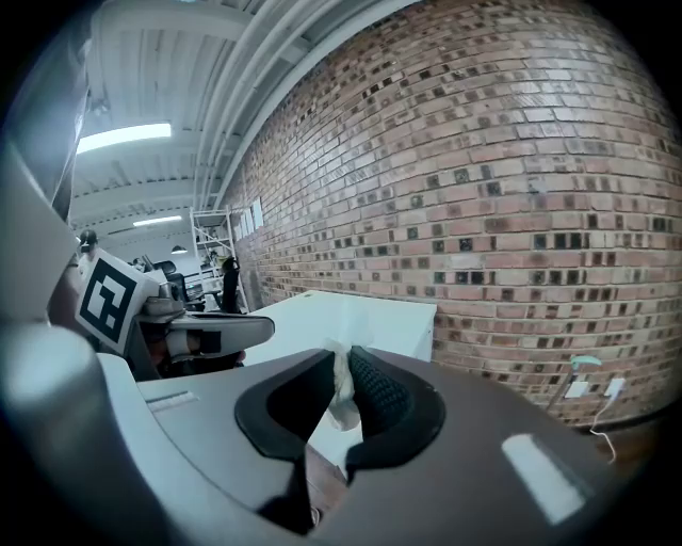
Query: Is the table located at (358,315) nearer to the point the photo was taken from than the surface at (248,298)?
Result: Yes.
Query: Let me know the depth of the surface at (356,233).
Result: Roughly 77.1 centimeters.
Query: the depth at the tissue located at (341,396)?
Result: Roughly 9.7 centimeters.
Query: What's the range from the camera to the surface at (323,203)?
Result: Roughly 86.8 centimeters.
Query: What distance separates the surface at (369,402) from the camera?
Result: Roughly 8.0 centimeters.
